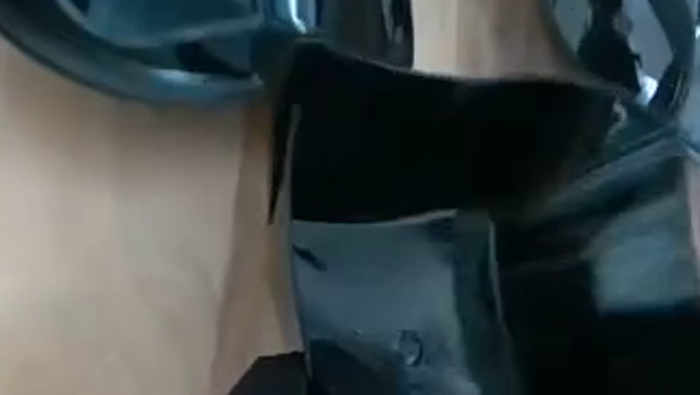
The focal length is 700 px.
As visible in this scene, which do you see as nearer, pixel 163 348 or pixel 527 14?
pixel 163 348

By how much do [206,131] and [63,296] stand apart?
0.042 metres

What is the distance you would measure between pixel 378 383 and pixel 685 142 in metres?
0.097

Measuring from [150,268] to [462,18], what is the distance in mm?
96

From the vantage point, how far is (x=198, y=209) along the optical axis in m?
0.129

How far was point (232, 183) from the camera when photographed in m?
0.134

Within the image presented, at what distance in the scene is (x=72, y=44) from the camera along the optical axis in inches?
4.22

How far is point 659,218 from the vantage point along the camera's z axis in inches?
5.79

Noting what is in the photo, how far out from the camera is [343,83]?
0.374ft

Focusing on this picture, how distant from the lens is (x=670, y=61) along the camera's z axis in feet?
0.553

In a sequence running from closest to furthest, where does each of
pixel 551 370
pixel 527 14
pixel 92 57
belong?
pixel 92 57
pixel 551 370
pixel 527 14

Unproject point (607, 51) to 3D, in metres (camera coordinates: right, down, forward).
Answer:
(0.055, -0.032, 0.167)

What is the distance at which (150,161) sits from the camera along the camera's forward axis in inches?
5.03

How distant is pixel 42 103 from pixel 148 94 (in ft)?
0.076

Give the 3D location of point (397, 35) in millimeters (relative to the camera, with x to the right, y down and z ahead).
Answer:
(8, -30, 138)

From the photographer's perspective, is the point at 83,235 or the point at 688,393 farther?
the point at 688,393

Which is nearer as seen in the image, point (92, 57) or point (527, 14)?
point (92, 57)

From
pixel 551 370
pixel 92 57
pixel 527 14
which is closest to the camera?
pixel 92 57

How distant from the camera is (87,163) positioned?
0.122m

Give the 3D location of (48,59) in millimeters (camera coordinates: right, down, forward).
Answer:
(-48, -22, 107)

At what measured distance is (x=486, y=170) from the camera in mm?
135

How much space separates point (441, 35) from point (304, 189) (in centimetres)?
6.5
